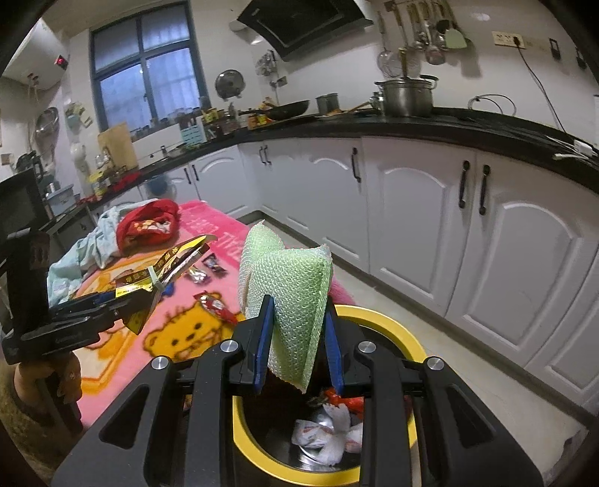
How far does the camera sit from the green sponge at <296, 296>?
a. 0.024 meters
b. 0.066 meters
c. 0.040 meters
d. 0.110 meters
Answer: d. 0.110 meters
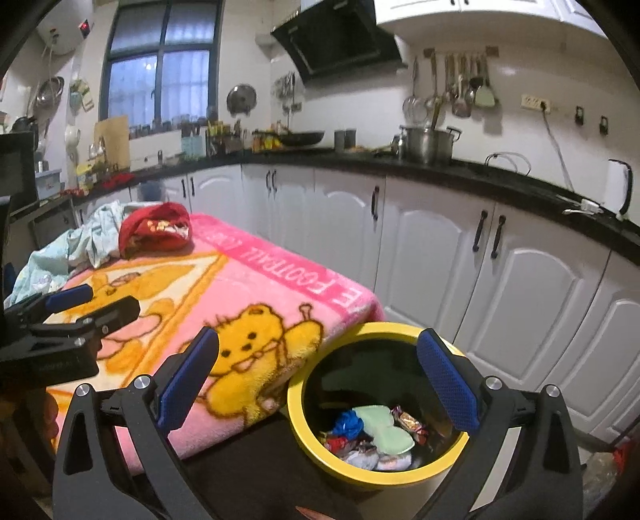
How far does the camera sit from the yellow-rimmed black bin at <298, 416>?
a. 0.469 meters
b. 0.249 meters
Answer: b. 0.249 meters
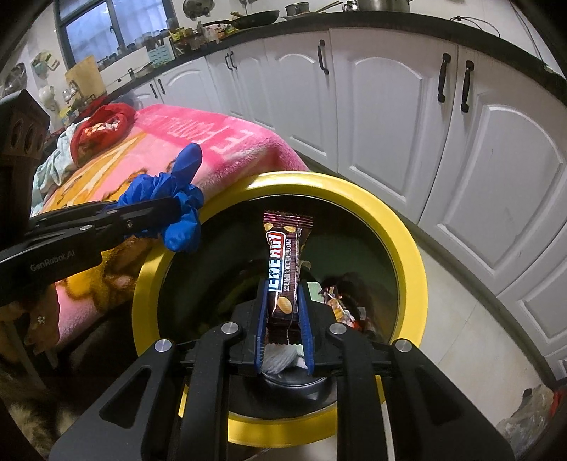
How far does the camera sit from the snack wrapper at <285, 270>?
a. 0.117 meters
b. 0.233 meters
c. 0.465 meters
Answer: a. 0.117 meters
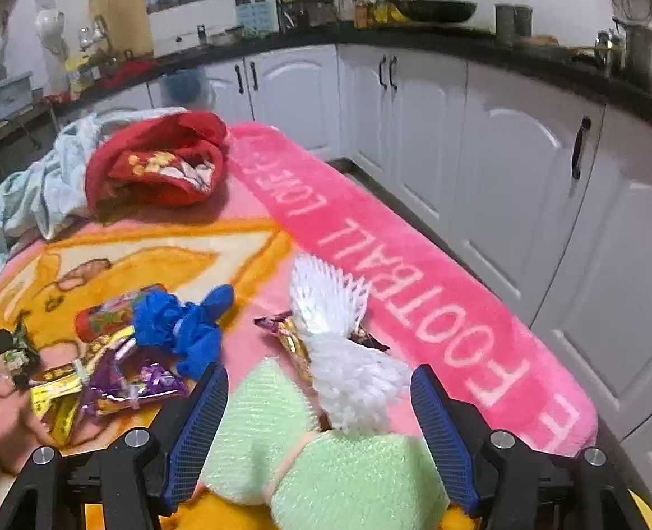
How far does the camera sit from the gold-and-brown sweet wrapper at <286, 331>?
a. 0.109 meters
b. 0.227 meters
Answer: b. 0.227 meters
